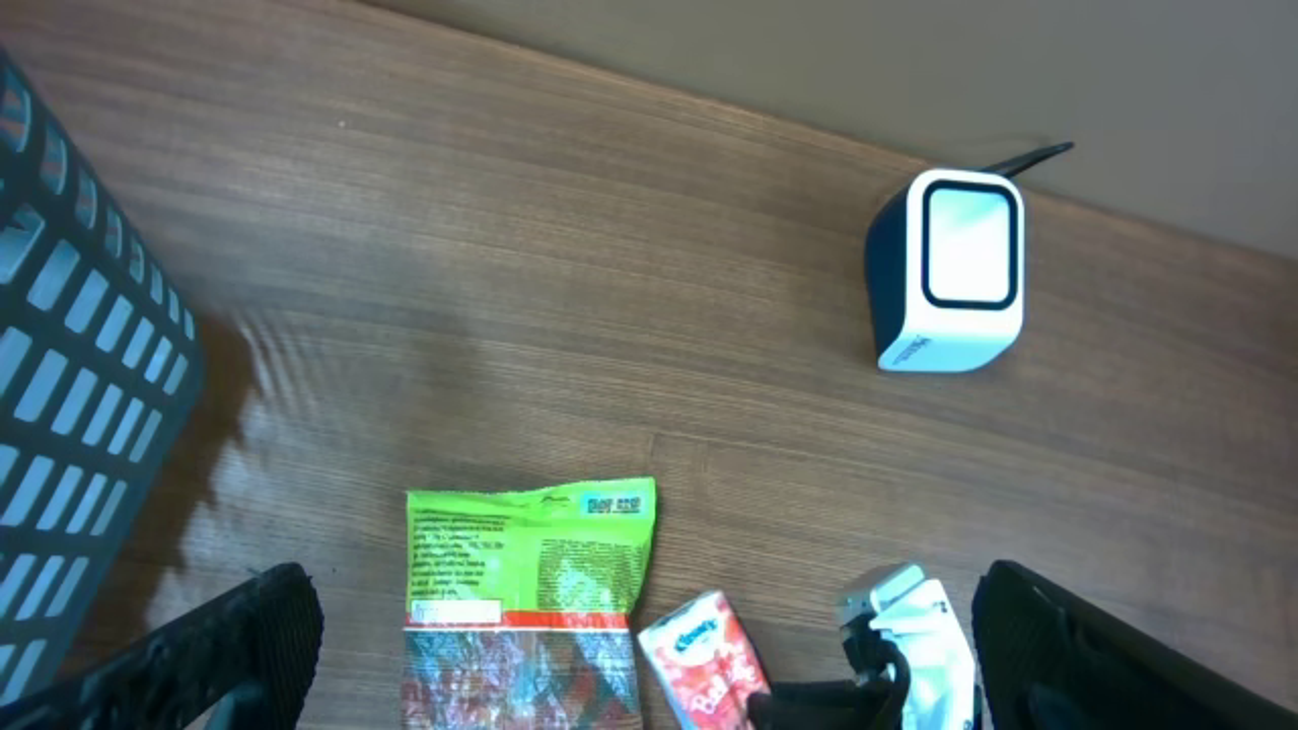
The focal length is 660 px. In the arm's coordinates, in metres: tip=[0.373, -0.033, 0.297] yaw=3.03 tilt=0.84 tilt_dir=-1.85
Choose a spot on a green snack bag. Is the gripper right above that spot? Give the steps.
Green snack bag: at (530, 558)
Going straight down, the gripper lands at: (546, 614)
Offset right in the picture ≈ -0.010 m
Offset up in the picture ≈ 0.029 m
Picture right, in the arm's axes = (cos(yaw), sin(yaw)) = (cos(3.03), sin(3.03)) = (-0.994, 0.111)
Picture up, in the arm's axes = (-sin(yaw), cos(yaw)) = (-0.111, -0.994)
Move = offset right × picture right + offset up × picture up = -0.010 × (-0.994, 0.111) + 0.029 × (-0.111, -0.994) = (0.007, -0.030) m
New position = tip + move = (0.373, -0.033) + (0.007, -0.030) = (0.380, -0.063) m
Length of the move = √(0.007² + (-0.030)²) = 0.031 m
Lined up (within 0.02 m)? 0.031 ≥ 0.02, so no
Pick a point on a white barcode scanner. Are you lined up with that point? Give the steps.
White barcode scanner: at (944, 240)
Going straight down, the gripper lands at: (546, 614)
Offset right in the picture ≈ 0.240 m
Offset up in the picture ≈ 0.230 m
Picture right, in the arm's axes = (cos(yaw), sin(yaw)) = (cos(3.03), sin(3.03)) = (-0.994, 0.111)
Picture up, in the arm's axes = (-sin(yaw), cos(yaw)) = (-0.111, -0.994)
Move = offset right × picture right + offset up × picture up = 0.240 × (-0.994, 0.111) + 0.230 × (-0.111, -0.994) = (-0.264, -0.202) m
New position = tip + move = (0.373, -0.033) + (-0.264, -0.202) = (0.109, -0.235) m
Length of the move = √((-0.264)² + (-0.202)²) = 0.332 m
Lined up (within 0.02 m)? 0.332 ≥ 0.02, so no
